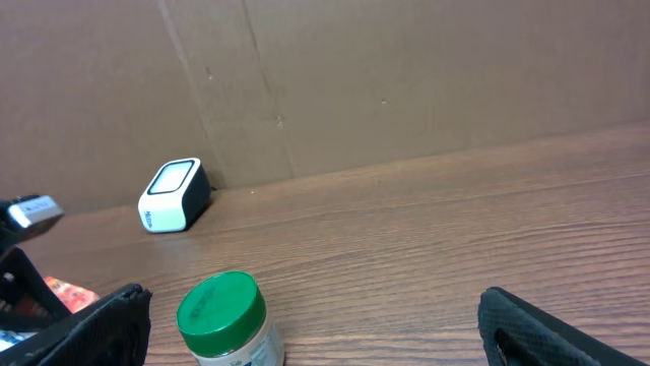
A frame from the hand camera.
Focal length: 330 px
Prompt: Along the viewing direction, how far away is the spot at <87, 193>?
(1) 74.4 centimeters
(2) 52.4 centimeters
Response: 1

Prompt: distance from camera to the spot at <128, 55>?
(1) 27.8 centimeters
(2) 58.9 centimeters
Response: 2

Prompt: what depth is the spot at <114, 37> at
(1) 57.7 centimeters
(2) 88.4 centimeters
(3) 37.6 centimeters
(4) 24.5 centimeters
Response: 1

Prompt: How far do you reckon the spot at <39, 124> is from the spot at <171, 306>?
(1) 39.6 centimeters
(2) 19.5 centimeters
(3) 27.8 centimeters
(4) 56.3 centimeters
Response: 4

